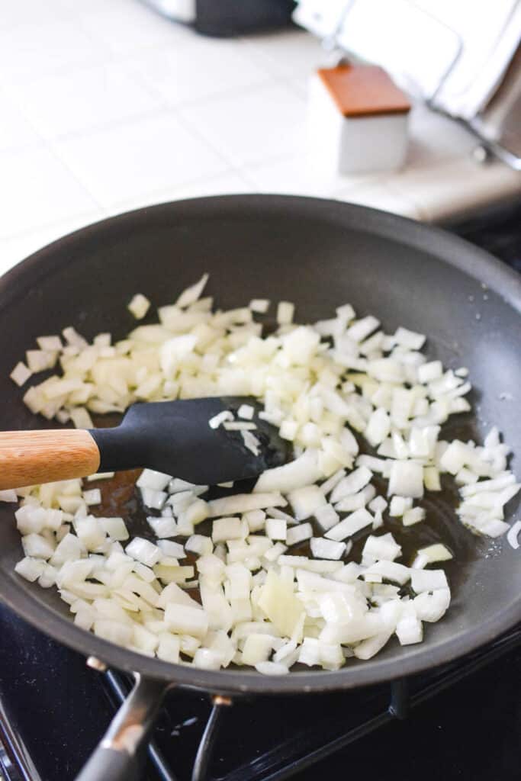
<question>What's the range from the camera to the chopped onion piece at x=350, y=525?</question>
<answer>Around 71.3cm</answer>
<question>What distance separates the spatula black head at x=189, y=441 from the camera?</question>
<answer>Around 70.4cm</answer>
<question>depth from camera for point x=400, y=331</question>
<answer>Around 79.5cm</answer>
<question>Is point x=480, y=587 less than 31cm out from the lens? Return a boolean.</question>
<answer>False</answer>
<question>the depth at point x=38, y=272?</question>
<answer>Around 72.9cm</answer>
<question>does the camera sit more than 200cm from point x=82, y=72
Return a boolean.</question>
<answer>False</answer>
